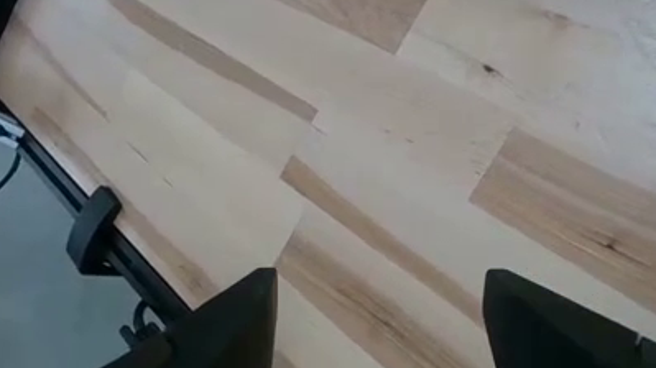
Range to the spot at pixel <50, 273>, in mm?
1983

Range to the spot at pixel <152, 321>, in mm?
333

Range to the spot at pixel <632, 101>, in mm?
212

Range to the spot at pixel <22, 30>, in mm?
495

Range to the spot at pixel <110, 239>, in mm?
373

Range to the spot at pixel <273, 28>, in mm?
325

